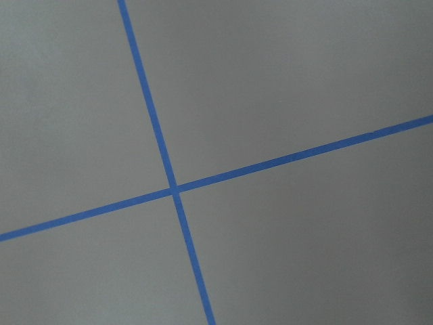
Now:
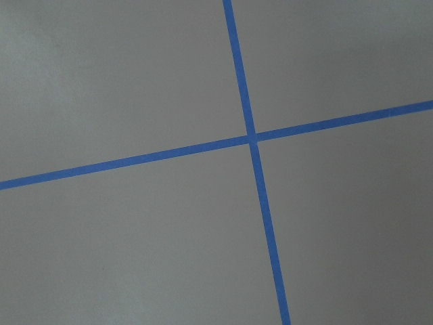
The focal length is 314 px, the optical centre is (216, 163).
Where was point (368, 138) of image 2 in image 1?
[274, 182]
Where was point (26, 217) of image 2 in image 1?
out of view
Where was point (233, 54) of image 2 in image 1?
[151, 118]
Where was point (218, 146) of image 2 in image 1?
[145, 199]
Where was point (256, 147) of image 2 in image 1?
[179, 197]
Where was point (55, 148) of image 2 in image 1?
[3, 213]
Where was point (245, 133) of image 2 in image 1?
[167, 186]
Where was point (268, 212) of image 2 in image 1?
[193, 254]
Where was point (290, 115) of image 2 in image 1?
[205, 167]
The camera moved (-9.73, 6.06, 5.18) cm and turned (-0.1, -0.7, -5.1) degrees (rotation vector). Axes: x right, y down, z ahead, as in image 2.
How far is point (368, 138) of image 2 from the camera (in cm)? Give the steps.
Match in image 1: (274, 182)
Lens distortion: small
Without the rotation = (274, 182) rotated by (0.1, 0.7, 5.1) degrees = (276, 187)
Parallax in x = 276 − 368 = -92 px
Pixels from centre = 276 − 216 = 60 px
Depth = (focal length × move right − pixels from centre × move ahead) ÷ parallax = (314 × (-9.73) − 60 × 5.18) ÷ (-92) = (-3055.22 − 310.8) ÷ (-92) = -3366.02 ÷ (-92) = 36.6 cm
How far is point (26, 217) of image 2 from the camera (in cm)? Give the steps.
Match in image 1: out of view, so can't triangulate
Depth ≈ 39.2 cm
